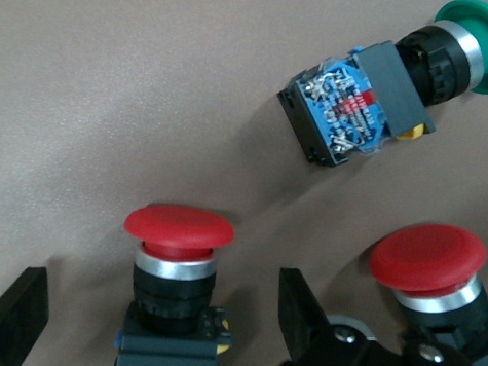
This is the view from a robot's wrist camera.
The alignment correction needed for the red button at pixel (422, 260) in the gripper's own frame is 9.6 cm to the right and 1.5 cm up.
